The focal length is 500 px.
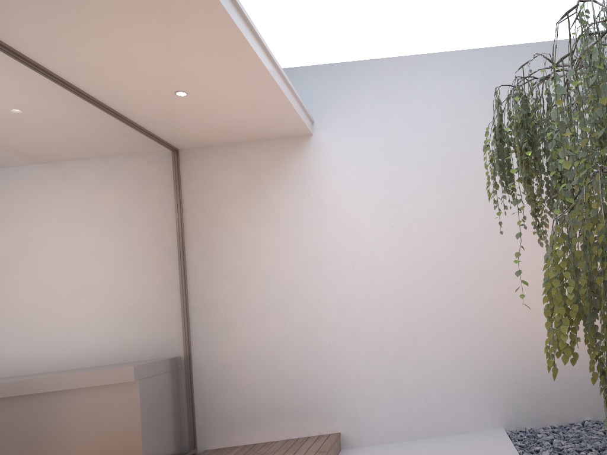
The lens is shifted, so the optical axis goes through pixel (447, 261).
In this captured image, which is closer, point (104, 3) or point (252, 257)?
point (104, 3)

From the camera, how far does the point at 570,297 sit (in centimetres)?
125

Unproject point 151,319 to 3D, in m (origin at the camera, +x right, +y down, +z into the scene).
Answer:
(-2.05, 0.41, 3.50)

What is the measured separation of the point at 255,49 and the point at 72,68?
99 cm

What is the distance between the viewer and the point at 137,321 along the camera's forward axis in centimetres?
334

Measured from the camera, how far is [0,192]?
2341 mm

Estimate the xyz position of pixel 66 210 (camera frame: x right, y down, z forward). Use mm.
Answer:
(-2101, -281, 2770)

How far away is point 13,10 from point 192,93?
1027mm

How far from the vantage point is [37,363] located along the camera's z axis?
2.46m

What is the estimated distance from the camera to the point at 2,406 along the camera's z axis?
224 centimetres

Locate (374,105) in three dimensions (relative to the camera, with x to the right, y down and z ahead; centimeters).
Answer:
(-61, -132, 422)

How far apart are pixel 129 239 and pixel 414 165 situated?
2.14 m

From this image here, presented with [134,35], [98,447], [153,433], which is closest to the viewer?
[134,35]

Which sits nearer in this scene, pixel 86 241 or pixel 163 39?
pixel 163 39

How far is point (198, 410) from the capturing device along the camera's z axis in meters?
3.97

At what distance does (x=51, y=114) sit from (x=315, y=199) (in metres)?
1.80

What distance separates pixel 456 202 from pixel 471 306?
87 centimetres

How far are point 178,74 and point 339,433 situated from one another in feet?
9.13

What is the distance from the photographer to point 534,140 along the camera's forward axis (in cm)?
198

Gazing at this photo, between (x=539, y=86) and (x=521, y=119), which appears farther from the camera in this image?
(x=539, y=86)

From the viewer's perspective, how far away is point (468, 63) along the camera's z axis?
4.27 m

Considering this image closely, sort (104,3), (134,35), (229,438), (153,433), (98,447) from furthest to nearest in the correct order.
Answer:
(229,438) → (153,433) → (98,447) → (134,35) → (104,3)

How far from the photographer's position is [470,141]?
4.21 m
